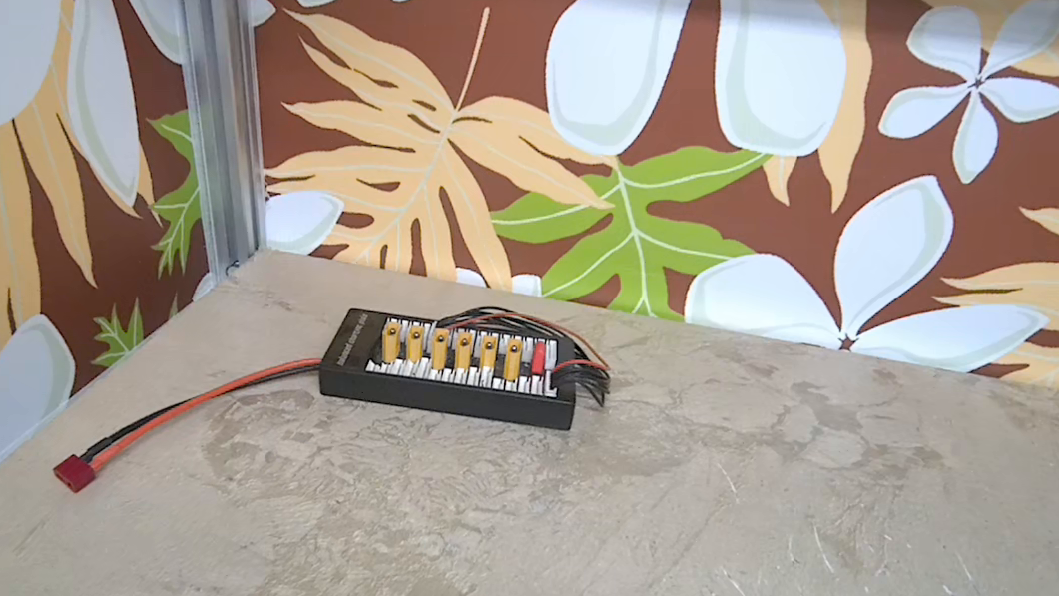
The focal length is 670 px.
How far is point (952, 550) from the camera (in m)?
0.307
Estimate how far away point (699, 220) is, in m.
0.477
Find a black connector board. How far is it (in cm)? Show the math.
Pixel: (392, 360)
Endpoints: (327, 349), (573, 386)
Span in pixels = sqrt((573 - 327)^2 + (386 - 349)^2) = 249 px
Physical span: about 13.6 cm
Depth = focal length * physical span / span in pixels = 670 * 13.6 / 249 = 36.6 cm
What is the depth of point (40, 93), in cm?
36.0
